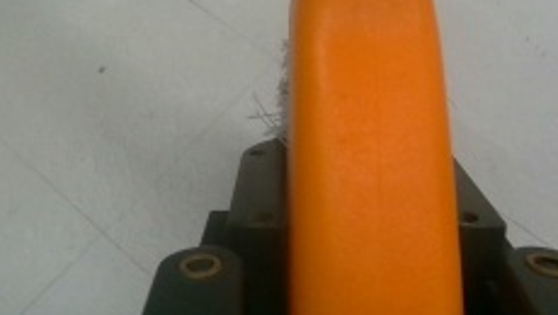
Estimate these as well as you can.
Give me the depth of the spot at 100,253.

17.9 centimeters

the depth at the brush at 374,163?

7.5 centimeters

Judging from the image, how far is the spot at 195,255 from the spot at 486,245?

4.3 centimeters

For this image, determine the depth of the spot at 195,255.

7.6 centimeters

distance from the spot at 100,253 to the brush at 374,163?

13.1 centimeters

Between the spot at 1,287 and the spot at 481,10, what's the distance?

20.7 centimeters

